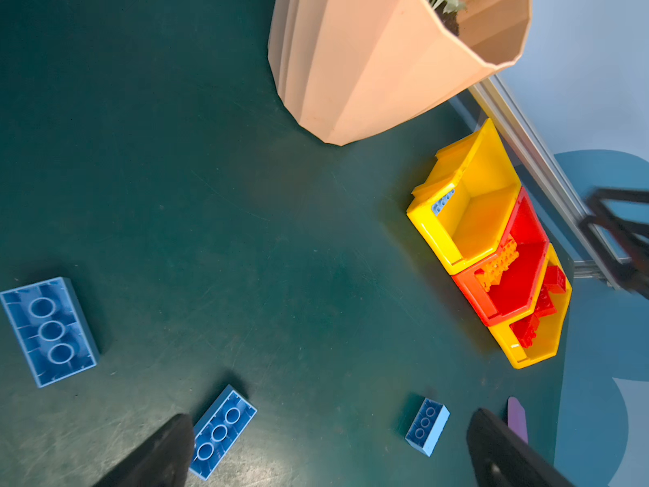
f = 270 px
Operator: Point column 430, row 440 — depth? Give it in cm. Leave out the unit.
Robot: 34.2
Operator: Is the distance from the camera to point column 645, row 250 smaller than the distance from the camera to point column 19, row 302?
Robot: no
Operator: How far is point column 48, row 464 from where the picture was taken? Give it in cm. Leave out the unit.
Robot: 18.7
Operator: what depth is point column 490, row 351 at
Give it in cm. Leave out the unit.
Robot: 48.8
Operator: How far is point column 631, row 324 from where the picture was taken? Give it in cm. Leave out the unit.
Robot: 62.6
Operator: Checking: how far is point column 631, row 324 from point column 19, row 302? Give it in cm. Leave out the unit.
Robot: 104.6
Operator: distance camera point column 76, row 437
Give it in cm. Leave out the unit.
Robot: 19.6
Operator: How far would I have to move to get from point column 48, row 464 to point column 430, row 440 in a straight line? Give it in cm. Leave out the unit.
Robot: 39.0
